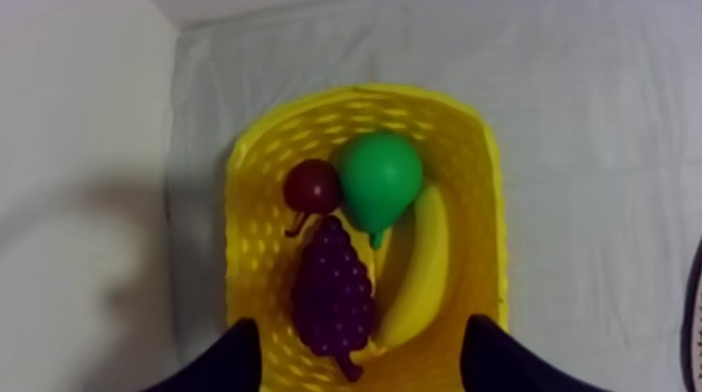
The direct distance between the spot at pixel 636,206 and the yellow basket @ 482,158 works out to 20 centimeters.
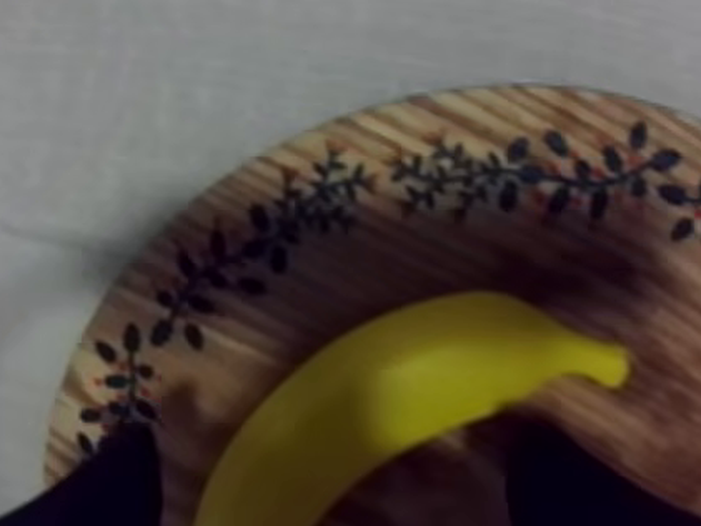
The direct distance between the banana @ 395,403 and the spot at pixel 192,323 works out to 6 centimeters.
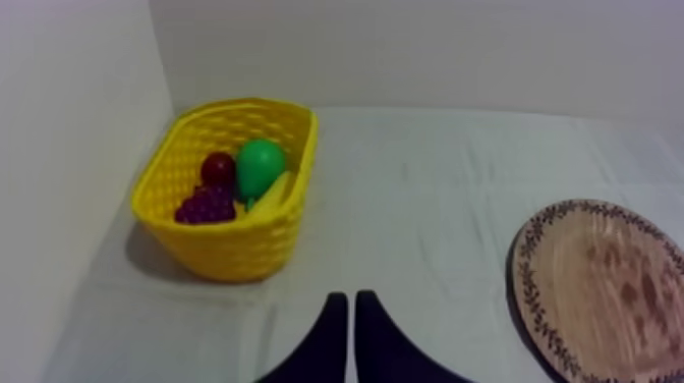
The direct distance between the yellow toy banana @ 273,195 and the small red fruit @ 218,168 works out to 10 centimeters.
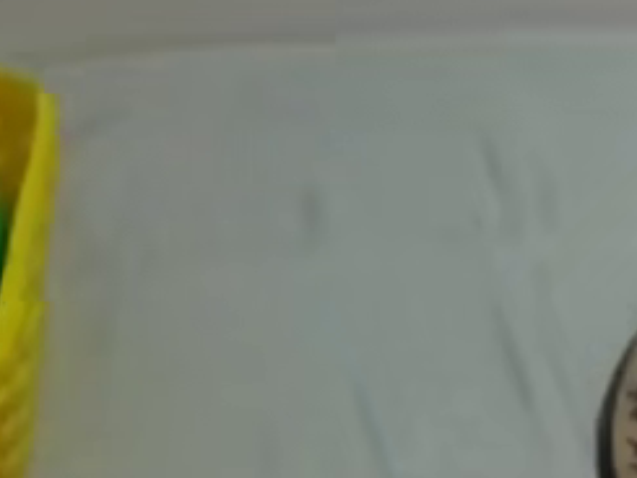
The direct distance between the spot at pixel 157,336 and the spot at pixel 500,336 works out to 17 centimeters.
